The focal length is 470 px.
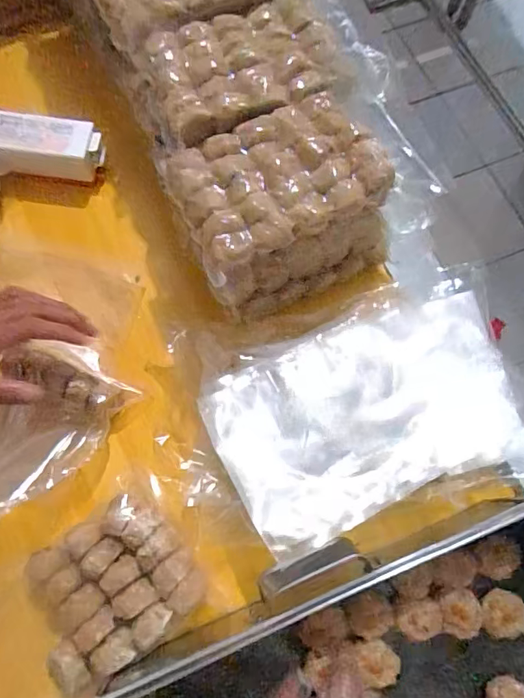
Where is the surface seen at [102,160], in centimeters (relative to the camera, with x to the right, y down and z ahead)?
(-19.0, -21.8, 56.7)

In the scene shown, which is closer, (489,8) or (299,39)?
(299,39)

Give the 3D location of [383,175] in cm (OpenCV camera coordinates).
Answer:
(10.6, -15.1, 43.8)

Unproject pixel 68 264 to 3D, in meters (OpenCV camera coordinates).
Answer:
(-0.227, -0.095, 0.548)

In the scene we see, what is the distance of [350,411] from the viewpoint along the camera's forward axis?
0.451 meters

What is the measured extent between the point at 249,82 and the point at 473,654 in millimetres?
576

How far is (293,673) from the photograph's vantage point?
392 mm

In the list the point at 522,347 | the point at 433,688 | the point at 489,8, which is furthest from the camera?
the point at 489,8

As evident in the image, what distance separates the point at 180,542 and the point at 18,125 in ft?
1.634

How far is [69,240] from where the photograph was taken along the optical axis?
567 millimetres

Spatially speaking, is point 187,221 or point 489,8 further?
point 489,8

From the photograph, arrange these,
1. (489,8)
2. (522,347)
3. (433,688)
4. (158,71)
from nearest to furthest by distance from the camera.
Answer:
(433,688), (158,71), (522,347), (489,8)

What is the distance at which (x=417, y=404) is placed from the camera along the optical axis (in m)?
0.451

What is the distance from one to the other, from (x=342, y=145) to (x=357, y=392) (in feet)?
0.744

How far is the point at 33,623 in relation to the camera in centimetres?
41.8

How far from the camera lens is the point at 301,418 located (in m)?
0.440

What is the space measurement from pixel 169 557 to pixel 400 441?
239 millimetres

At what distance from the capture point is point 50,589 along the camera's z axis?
0.400 metres

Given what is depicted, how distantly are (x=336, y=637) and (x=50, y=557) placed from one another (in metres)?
0.267

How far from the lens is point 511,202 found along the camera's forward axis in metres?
1.599

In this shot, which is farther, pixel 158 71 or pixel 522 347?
pixel 522 347

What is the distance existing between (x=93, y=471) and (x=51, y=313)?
17.2cm

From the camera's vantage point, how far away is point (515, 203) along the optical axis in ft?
5.245
